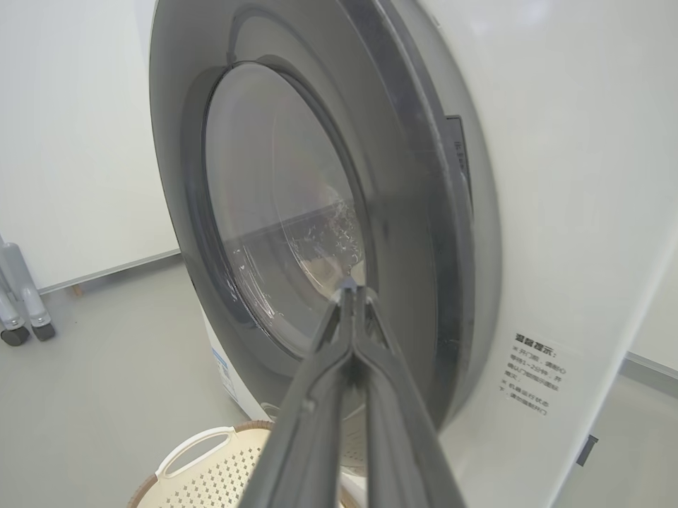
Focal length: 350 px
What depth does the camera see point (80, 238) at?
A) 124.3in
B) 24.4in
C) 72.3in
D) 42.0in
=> D)
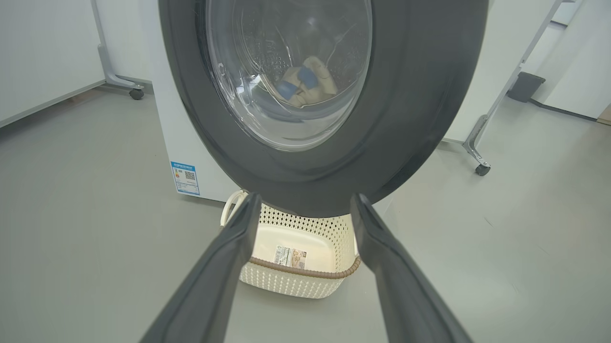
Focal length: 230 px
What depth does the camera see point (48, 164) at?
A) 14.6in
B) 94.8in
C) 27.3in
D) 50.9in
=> C)
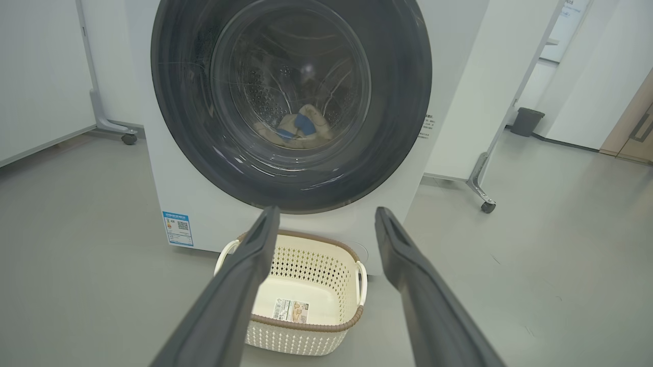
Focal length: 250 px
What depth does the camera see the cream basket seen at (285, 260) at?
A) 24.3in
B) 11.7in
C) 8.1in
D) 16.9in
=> A)
